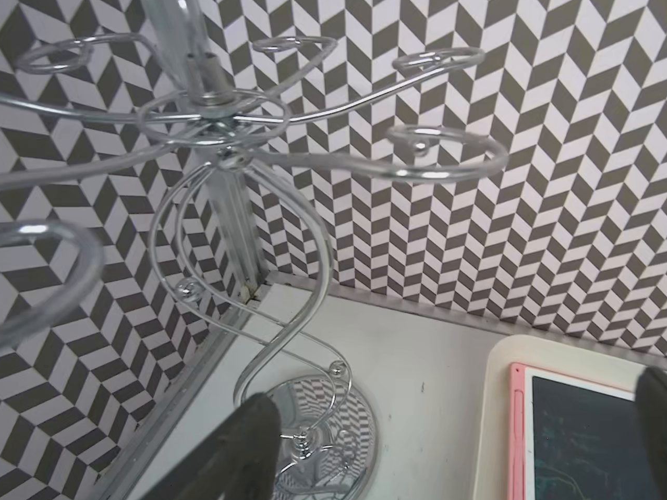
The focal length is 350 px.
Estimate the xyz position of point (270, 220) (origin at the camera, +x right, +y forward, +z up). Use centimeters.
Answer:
(-8.8, 56.4, 4.2)

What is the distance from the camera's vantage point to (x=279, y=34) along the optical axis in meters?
0.395

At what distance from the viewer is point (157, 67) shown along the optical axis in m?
0.436

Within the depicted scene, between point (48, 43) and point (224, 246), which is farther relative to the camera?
point (224, 246)

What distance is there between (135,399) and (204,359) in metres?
0.086

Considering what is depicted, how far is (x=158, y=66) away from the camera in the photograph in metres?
0.436

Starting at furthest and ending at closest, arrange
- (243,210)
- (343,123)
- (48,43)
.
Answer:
(243,210), (343,123), (48,43)

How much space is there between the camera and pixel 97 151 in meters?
0.392

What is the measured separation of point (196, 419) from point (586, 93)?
567 mm

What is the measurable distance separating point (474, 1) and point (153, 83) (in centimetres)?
35.5

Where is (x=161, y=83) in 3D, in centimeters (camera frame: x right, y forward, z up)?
(-18.9, 44.6, 18.0)

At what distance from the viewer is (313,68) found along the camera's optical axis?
37.0 centimetres

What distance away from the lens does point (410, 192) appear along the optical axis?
0.452 metres

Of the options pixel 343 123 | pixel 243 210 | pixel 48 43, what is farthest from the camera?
pixel 243 210

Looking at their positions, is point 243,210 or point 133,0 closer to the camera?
point 133,0

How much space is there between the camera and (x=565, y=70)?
307mm

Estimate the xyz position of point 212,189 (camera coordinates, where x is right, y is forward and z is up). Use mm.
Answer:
(-160, 532, 80)

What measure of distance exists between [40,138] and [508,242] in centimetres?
48.7

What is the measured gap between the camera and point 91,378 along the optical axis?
1.493 feet

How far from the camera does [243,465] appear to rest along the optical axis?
0.094m

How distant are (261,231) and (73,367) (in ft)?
0.840

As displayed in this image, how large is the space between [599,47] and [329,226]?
392 mm

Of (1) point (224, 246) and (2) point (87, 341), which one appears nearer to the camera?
(2) point (87, 341)
